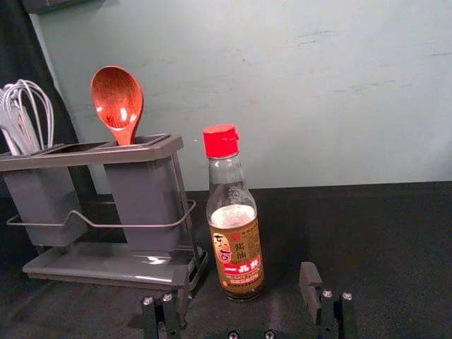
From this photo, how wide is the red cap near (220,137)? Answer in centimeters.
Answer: 3.0 cm
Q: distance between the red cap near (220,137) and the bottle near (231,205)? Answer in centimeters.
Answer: 6.2 cm
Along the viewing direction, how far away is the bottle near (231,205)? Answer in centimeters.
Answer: 25.0 cm
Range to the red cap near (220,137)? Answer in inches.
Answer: 9.1 in
